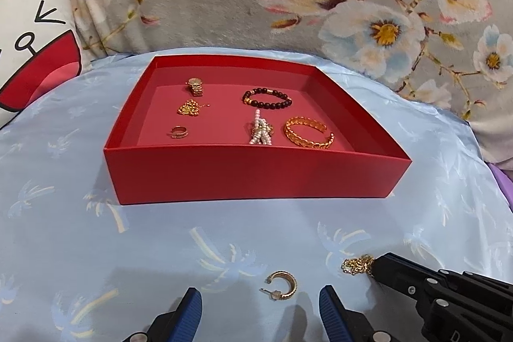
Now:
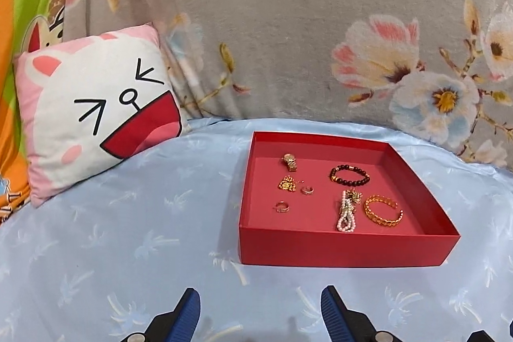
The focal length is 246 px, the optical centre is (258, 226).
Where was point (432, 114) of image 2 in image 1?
[369, 46]
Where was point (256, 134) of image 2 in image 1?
[157, 58]
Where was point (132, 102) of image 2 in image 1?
[28, 46]
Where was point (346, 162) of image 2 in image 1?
[263, 85]
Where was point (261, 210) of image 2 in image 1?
[151, 136]
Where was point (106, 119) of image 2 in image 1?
[0, 69]
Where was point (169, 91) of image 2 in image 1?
[70, 30]
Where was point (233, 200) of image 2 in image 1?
hidden
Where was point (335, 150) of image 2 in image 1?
[251, 73]
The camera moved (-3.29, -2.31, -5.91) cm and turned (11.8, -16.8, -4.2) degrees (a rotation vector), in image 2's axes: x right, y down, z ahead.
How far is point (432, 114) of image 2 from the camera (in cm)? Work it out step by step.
In image 1: (369, 46)
Lens distortion: too large to triangulate
Depth ≈ 39.7 cm
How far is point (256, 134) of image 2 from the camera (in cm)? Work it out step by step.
In image 1: (157, 58)
Lens distortion: too large to triangulate
Depth ≈ 38.4 cm
